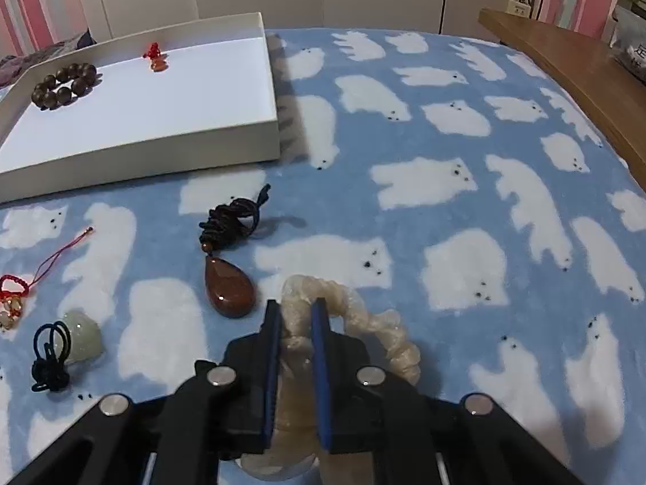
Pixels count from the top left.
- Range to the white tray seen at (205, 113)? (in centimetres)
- In this image, the depth of the white tray seen at (205, 113) is roughly 28.9 cm.
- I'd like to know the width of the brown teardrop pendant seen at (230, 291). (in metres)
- A gripper closing on the brown teardrop pendant seen at (230, 291) needs an opening of about 0.026 m.
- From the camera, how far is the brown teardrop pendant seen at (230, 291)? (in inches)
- The distance from the camera to the brown teardrop pendant seen at (230, 291) is 7.0 in.
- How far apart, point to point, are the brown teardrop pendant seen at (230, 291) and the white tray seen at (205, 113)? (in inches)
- From the brown teardrop pendant seen at (230, 291) to the white tray seen at (205, 113) it is 6.9 in.
